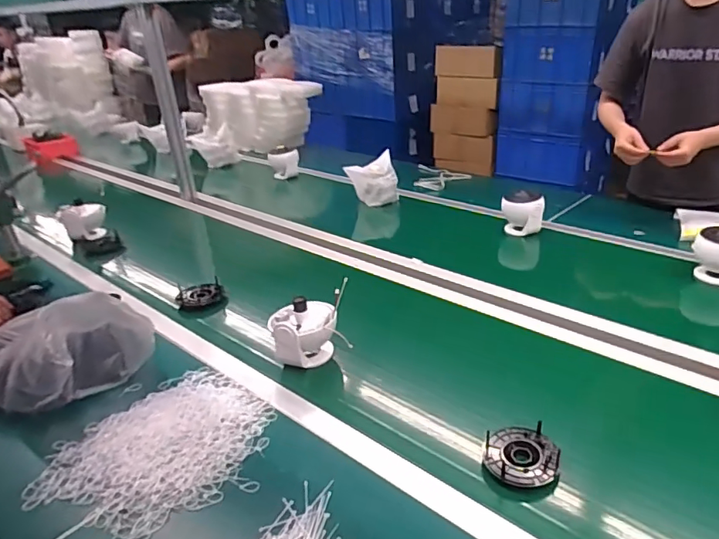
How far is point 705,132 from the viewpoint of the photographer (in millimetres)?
1233

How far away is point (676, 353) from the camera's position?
0.820 meters

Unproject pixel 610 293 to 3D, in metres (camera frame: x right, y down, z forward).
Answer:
(0.860, 0.081, 1.630)

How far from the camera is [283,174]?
6.869 feet

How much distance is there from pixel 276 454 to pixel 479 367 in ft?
1.603

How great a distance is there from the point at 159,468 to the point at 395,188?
3.921 feet

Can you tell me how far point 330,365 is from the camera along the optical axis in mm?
935

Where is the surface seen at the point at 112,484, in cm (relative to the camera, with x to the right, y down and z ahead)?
(-31.5, 28.0, 69.2)

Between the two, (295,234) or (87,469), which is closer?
(87,469)

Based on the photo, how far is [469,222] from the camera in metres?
1.804

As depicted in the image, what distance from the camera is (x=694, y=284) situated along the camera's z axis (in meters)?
1.130

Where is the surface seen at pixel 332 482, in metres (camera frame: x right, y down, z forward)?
(-0.032, 0.279, 0.662)

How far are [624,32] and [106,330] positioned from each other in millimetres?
1498

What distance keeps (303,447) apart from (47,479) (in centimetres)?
33.1

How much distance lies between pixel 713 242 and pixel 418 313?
0.659 meters

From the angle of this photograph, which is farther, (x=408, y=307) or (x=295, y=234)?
(x=295, y=234)

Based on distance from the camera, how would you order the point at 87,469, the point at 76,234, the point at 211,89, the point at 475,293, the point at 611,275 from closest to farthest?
1. the point at 87,469
2. the point at 475,293
3. the point at 76,234
4. the point at 611,275
5. the point at 211,89

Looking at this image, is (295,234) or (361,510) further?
(295,234)

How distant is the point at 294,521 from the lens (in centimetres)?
61.1

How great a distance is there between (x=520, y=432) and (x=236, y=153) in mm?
1993

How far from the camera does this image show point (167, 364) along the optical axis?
95.0 cm

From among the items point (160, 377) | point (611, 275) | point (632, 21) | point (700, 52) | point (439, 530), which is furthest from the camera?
point (611, 275)

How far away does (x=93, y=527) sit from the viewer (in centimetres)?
63.6
